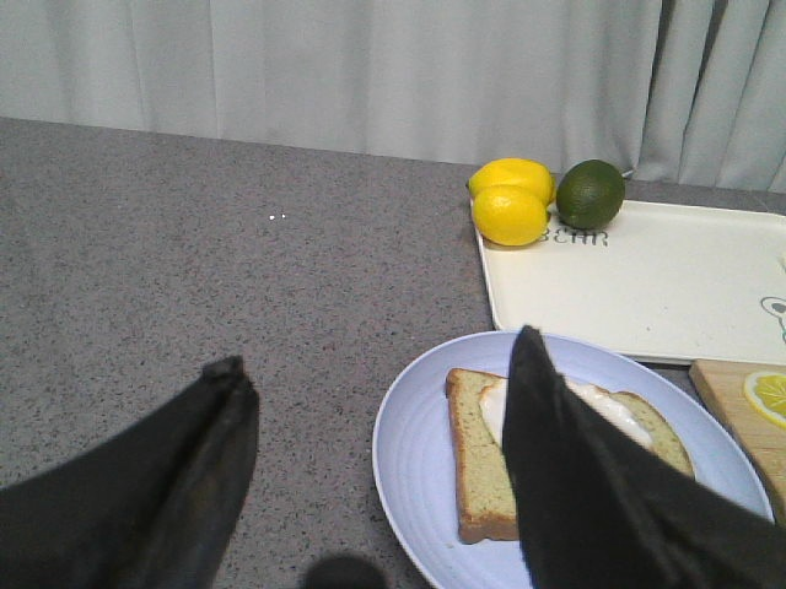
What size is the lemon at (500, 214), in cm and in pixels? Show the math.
Actual size ≈ 7.1 cm
Endpoints: (472, 214), (545, 214)
Size in the image = 545 - 472 = 73 px
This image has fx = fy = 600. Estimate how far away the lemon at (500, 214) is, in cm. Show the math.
Distance = focal length × actual size / size in the image = 600 × 7.1 / 73 = 58.4 cm
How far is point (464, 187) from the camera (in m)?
0.715
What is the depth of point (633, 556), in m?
0.072
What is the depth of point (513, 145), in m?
0.762
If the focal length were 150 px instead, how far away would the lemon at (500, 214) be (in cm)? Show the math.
Distance = focal length × actual size / size in the image = 150 × 7.1 / 73 = 14.6 cm
